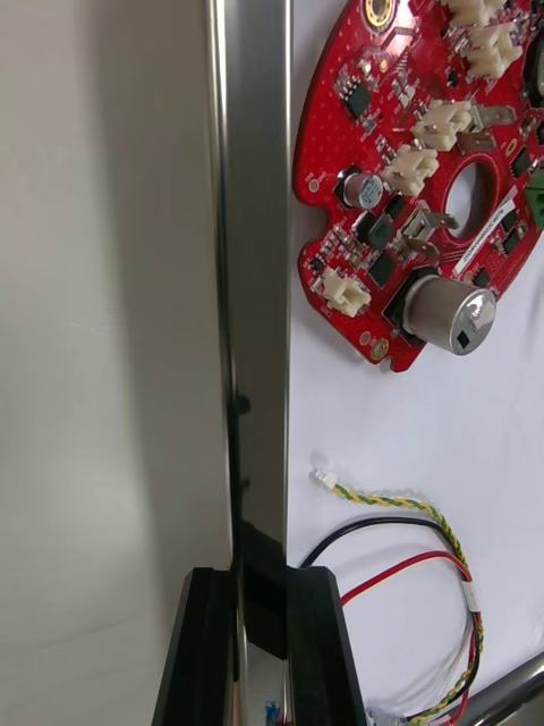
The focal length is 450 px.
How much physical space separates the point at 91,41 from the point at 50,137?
0.02 meters

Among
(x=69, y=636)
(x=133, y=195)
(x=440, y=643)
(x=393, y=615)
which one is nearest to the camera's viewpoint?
(x=133, y=195)

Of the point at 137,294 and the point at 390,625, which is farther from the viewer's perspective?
the point at 390,625

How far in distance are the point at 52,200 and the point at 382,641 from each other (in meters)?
0.23

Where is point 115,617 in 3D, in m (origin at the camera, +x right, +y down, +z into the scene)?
(-0.046, 0.080, 0.139)

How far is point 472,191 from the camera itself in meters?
0.14

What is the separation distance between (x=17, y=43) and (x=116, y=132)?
0.02 m

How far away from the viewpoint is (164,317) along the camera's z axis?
112 millimetres

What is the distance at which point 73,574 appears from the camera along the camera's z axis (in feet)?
0.42

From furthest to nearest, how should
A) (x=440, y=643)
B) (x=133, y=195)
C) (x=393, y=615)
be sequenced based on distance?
(x=440, y=643) → (x=393, y=615) → (x=133, y=195)

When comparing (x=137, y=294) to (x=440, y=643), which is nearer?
(x=137, y=294)

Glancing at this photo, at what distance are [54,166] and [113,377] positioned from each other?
0.162ft

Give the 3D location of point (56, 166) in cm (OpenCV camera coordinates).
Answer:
(-4.3, -4.1, 9.2)

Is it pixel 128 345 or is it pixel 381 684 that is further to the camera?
pixel 381 684

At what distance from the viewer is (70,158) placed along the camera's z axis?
9.3cm

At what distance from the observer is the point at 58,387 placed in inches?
4.24

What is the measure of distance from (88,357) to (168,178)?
0.152 feet

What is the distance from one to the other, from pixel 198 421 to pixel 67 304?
0.153 ft

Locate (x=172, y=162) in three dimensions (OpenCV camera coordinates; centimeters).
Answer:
(-2.0, -4.5, 10.1)

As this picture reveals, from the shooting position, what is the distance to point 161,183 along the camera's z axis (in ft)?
0.33

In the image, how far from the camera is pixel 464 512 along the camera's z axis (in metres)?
0.20

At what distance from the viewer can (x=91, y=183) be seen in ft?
0.31

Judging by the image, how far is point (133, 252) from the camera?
0.10 meters
